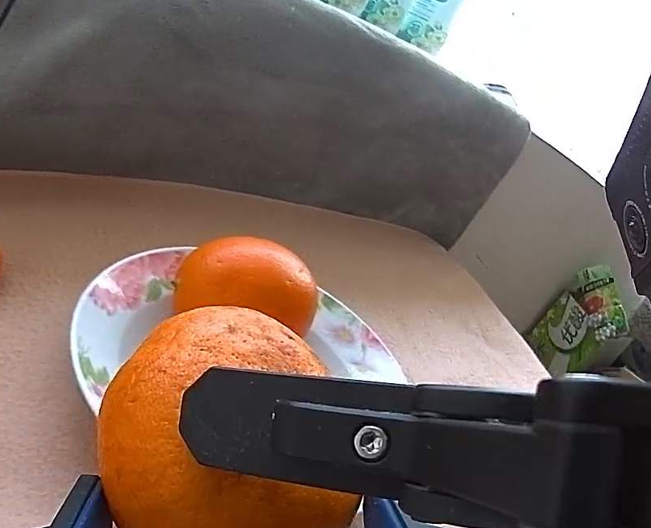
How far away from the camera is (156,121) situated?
32.5 cm

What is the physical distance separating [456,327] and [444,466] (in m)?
0.383

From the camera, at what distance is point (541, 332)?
818 mm

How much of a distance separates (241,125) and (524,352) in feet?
1.093

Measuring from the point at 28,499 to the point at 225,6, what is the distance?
31.2cm

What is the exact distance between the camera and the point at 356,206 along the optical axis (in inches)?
19.17

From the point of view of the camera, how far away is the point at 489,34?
1.356 metres

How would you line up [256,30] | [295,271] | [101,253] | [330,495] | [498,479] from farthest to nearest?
[256,30] → [101,253] → [295,271] → [330,495] → [498,479]

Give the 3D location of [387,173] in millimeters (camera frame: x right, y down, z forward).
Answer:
(61, -88, 473)

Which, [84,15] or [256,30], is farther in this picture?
[256,30]

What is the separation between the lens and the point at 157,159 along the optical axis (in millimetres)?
348

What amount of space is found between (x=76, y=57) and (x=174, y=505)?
0.281m

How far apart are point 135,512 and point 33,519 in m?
0.096

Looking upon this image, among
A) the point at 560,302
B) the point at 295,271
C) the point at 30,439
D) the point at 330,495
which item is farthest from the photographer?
the point at 560,302

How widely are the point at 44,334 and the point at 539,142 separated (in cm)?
55.1

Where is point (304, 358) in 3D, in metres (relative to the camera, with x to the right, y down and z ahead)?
(-0.005, 0.023, 0.117)

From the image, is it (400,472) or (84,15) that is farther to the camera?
(84,15)

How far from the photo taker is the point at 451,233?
57.2 cm

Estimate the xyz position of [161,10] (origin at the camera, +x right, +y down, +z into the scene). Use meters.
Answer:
(-0.095, -0.168, 0.278)

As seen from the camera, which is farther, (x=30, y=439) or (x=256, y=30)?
(x=256, y=30)

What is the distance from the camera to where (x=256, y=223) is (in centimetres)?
39.5

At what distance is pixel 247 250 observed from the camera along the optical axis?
24.4 cm

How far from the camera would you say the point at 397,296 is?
41.8cm
